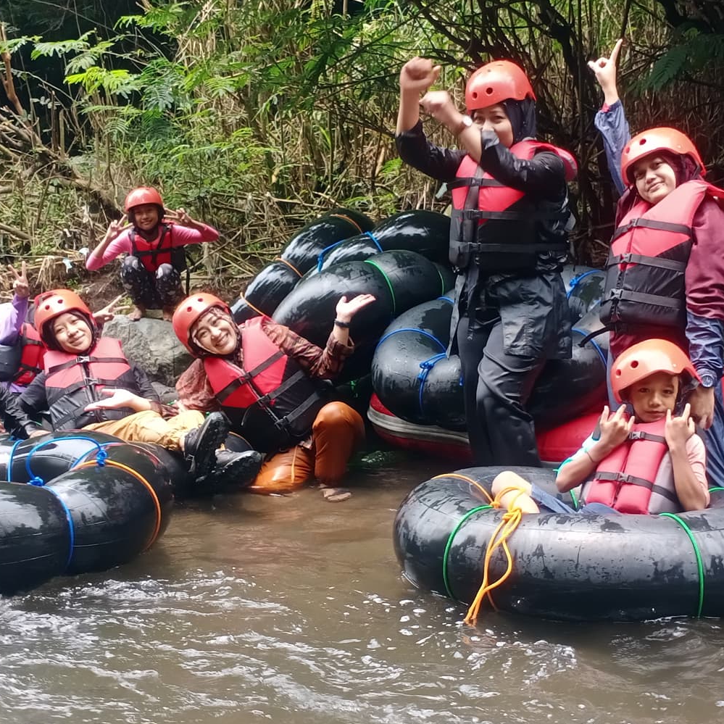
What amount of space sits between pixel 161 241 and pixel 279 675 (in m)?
4.68

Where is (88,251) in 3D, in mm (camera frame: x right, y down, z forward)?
(-2552, -1036, 9150)

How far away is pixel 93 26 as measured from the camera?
13191mm

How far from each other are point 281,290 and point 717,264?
350 centimetres

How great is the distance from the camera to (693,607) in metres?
3.52

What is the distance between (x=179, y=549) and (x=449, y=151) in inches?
92.2

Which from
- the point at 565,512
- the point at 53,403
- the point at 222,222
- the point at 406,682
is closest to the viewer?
the point at 406,682

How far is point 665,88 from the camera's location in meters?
6.82

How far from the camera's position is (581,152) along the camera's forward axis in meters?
6.98

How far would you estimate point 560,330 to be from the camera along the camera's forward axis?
4794 mm

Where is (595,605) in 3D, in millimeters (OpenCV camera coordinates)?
(843, 880, 3519)

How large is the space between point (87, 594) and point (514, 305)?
2343 millimetres

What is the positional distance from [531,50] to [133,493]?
4.89 m

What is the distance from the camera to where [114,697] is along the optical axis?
10.5 ft

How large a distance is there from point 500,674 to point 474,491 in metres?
0.95

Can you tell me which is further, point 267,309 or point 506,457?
point 267,309

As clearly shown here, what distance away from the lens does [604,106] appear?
14.6 ft

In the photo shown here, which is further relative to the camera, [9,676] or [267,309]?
[267,309]

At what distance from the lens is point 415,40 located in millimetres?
7908

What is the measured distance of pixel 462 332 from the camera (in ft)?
16.1

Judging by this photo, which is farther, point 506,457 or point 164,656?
point 506,457

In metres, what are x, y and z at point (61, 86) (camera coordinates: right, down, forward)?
(-4.38, -4.01, 14.28)

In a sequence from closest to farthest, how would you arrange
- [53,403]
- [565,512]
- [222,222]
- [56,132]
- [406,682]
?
[406,682], [565,512], [53,403], [222,222], [56,132]
